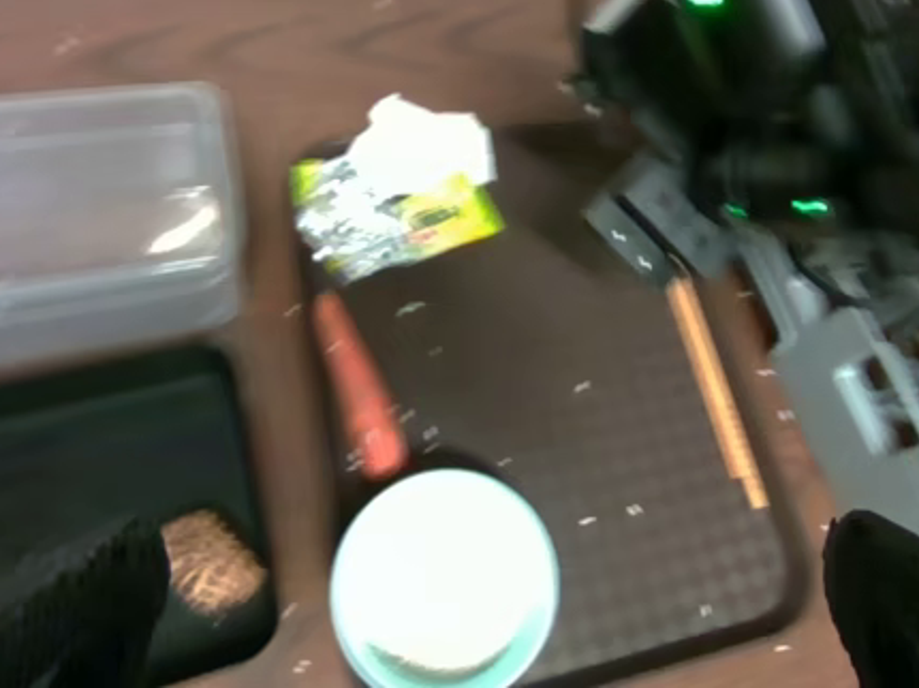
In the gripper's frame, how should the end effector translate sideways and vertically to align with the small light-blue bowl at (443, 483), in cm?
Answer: To center the small light-blue bowl at (443, 483) on the tool axis, the gripper moves 3.1 cm to the left and 19.6 cm down.
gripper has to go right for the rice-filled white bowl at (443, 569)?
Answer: No
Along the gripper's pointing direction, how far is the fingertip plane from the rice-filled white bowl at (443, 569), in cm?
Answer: The rice-filled white bowl at (443, 569): 22.6 cm.
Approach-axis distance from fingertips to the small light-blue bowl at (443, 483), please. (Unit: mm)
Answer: Around 242 mm to go.
